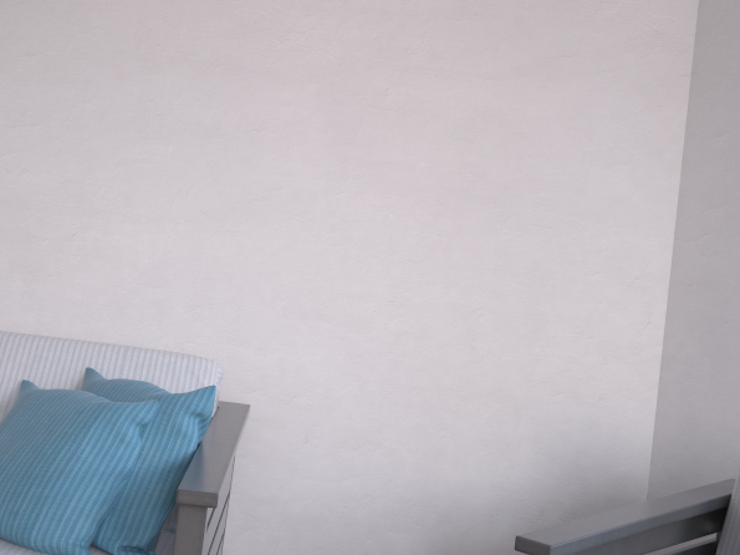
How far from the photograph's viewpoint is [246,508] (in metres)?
2.71

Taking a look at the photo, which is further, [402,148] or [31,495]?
[402,148]

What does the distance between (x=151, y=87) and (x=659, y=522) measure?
5.08 feet

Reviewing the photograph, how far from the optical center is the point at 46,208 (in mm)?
2687

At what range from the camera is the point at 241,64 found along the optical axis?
2707 millimetres

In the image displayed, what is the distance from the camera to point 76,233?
2.69m

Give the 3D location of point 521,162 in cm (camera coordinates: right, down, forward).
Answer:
(38, -29, 274)

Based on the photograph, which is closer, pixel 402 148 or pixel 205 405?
pixel 205 405

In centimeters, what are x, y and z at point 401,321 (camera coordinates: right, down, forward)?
(8, 11, 273)

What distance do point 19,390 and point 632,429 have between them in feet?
4.80

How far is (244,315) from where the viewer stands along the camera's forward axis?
8.89 ft

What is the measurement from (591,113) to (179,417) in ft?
4.23

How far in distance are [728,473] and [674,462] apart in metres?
0.14

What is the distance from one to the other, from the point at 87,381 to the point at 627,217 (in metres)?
1.36

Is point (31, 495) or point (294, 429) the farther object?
point (294, 429)

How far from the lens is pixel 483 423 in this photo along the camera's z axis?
8.99ft

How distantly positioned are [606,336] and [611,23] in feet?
2.57

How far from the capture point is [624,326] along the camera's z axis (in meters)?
2.76

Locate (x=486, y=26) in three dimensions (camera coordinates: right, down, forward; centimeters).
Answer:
(29, -63, 274)

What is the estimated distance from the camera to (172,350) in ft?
8.87

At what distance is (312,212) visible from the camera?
2719mm
